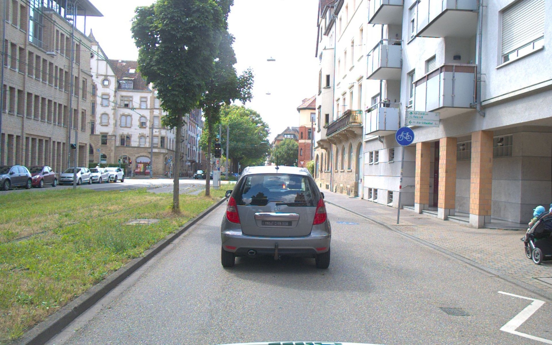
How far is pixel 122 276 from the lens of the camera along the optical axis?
644 centimetres

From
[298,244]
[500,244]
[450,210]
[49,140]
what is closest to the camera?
[298,244]

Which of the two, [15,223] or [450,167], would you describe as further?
[450,167]

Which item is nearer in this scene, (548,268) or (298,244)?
(298,244)

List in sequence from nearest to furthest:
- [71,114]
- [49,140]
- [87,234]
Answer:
[87,234] → [49,140] → [71,114]

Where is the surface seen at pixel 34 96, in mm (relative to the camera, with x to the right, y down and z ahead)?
(-21001, -5955, 39692)

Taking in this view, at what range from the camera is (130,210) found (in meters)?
15.9

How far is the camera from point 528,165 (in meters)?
14.0

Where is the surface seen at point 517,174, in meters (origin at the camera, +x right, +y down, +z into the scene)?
(7.31, 0.13, 14.34)

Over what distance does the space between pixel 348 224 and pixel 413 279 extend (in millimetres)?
7548

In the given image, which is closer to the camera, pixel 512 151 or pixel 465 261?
pixel 465 261

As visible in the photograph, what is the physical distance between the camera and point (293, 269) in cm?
707

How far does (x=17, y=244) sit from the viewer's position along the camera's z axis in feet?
28.4

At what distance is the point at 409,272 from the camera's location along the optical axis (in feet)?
24.9

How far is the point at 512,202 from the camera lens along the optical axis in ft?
47.8

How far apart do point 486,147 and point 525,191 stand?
69.5 inches

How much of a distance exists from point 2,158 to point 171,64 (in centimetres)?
2841

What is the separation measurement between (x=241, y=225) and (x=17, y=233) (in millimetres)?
5738

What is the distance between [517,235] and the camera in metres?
11.9

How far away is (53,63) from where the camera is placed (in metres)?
42.9

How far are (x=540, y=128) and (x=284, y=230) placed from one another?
10.7 meters

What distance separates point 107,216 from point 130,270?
7.69 metres

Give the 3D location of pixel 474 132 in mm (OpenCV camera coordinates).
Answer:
(6028, -1087, 14417)
